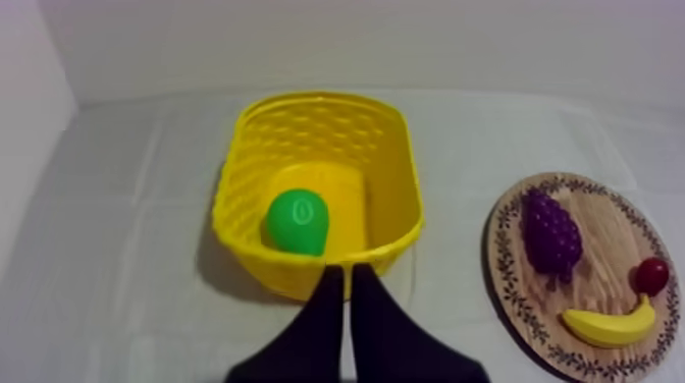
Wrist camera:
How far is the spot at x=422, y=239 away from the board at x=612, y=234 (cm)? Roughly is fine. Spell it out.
Thirty centimetres
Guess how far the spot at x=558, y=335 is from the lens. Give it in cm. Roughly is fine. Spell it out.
Thirty-eight centimetres
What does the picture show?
A dark gripper is in front of a yellow basket holding a green pear-shaped object, with a round wooden board of toy-like fruit to the right on a pale surface.
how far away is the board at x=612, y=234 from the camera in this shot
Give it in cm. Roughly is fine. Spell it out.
Forty-eight centimetres
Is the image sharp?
No, the image is somewhat soft and blurry.
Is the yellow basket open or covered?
The yellow basket is open at the top.
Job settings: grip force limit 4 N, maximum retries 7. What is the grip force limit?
The grip force limit is 4 N.
